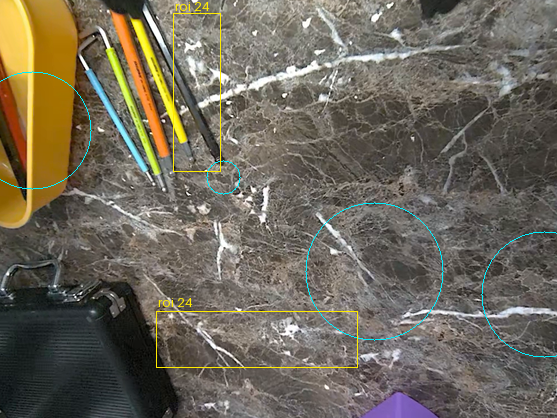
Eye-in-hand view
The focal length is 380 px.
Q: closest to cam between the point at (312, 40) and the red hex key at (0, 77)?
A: the point at (312, 40)
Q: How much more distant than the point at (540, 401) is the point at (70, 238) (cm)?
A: 10.2 cm
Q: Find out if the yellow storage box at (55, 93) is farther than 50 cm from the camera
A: no
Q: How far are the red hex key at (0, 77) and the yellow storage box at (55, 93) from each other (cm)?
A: 10.1 cm
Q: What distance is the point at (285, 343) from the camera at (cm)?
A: 43.9 cm
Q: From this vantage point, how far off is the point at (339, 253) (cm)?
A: 37.4 cm
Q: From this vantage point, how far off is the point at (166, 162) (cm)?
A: 38.2 cm
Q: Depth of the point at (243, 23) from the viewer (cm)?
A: 31.5 cm
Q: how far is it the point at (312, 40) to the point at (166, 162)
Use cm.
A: 18.1 cm
